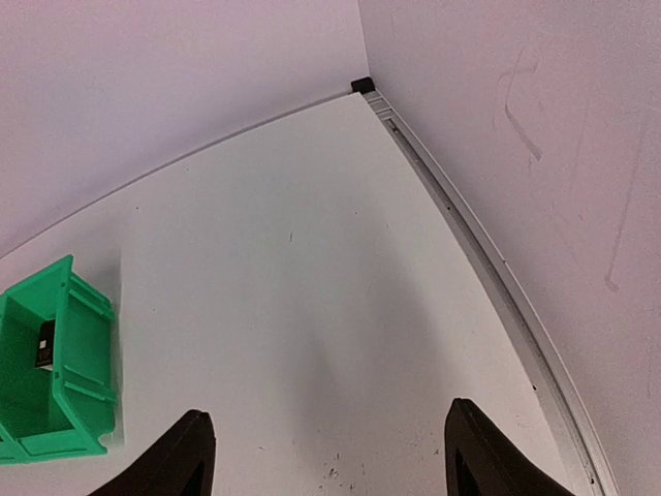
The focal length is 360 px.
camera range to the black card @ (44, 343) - 29.1 centimeters
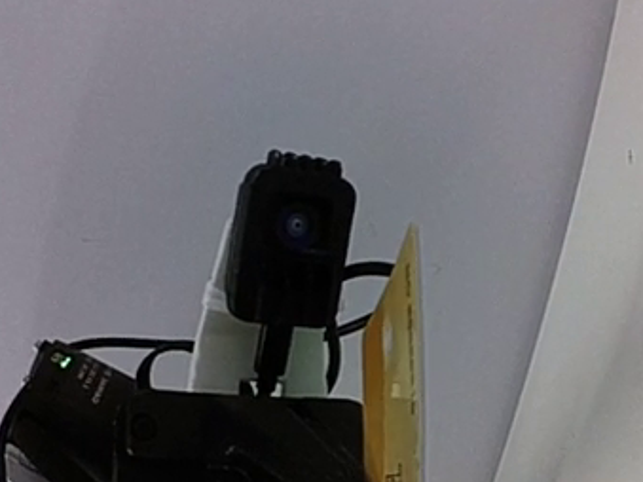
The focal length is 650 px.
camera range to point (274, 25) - 59.1 centimeters
